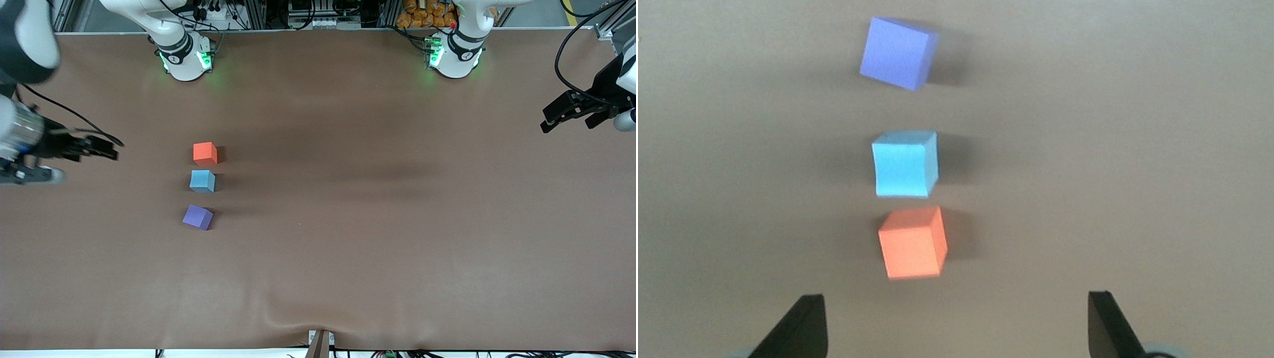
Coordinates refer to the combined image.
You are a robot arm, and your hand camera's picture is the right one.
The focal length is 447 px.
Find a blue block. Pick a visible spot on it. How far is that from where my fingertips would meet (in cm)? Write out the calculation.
Where the fingertips would meet: at (957, 299), depth ≈ 16.4 cm
Blue block: at (905, 163), depth ≈ 49.7 cm
Ahead = object depth - fingertip depth = 49.7 - 16.4 = 33.3 cm
Right of the fingertips ≈ -8.0 cm
Down from the fingertips ≈ -3.0 cm
Total distance = √(ahead² + right² + down²) = √(33.3² + (-8.0)² + (-3.0)²) = 34.4 cm
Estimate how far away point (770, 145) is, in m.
0.574
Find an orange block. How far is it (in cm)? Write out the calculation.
Pixel: (913, 243)
Edge pixels: (909, 208), (916, 278)
Size in pixels = √((916 - 909)² + (278 - 208)²) = 70 px
Real size ≈ 8.7 cm
Depth = focal length × real size / size in pixels = 447 × 8.7 / 70 = 55.6 cm
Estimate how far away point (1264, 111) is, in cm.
51.0
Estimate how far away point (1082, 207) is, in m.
0.561
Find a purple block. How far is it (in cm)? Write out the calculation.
Pixel: (898, 54)
Edge pixels: (890, 84), (906, 23)
Size in pixels = √((906 - 890)² + (84 - 23)²) = 63 px
Real size ≈ 6.8 cm
Depth = focal length × real size / size in pixels = 447 × 6.8 / 63 = 48.2 cm
